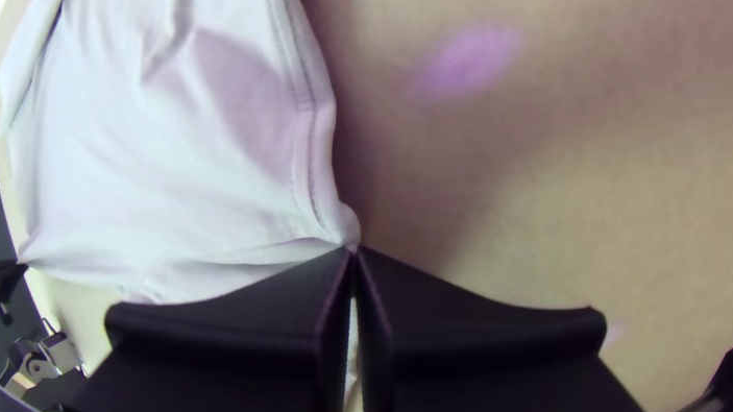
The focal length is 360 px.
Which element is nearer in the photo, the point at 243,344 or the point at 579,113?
the point at 243,344

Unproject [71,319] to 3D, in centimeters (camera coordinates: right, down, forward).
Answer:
(-46.3, 20.2, 40.6)

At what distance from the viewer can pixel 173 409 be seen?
0.03 metres

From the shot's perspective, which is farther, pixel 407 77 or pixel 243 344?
pixel 407 77

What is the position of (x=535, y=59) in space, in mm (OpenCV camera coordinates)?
(60, -49, 108)

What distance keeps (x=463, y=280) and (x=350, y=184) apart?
6.2 cm

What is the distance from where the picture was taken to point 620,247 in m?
0.12

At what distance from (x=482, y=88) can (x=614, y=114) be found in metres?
0.05

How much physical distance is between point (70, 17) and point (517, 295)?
1.211ft

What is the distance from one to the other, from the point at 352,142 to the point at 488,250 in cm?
7.0

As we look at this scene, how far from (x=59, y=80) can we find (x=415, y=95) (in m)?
0.31

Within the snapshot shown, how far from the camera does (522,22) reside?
0.10 metres

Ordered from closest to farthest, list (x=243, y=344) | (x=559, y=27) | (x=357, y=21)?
(x=243, y=344) → (x=559, y=27) → (x=357, y=21)

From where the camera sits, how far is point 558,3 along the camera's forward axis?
9.8cm

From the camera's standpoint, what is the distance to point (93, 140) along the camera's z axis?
210 mm

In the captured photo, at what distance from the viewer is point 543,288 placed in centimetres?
13.1

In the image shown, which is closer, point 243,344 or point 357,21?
point 243,344

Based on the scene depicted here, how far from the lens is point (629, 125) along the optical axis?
0.333 feet

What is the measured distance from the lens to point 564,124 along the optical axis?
0.364 ft

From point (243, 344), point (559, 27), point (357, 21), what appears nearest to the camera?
point (243, 344)

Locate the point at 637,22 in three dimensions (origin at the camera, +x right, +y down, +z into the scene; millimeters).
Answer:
(99, -61, 88)

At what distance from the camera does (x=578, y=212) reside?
118 mm

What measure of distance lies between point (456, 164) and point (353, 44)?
0.06m
